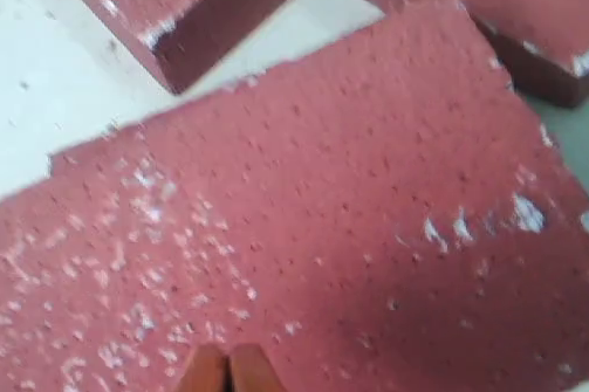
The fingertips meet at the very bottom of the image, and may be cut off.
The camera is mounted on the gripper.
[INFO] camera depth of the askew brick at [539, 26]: 9 inches.
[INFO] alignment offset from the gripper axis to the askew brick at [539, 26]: Right 5 inches and up 3 inches.
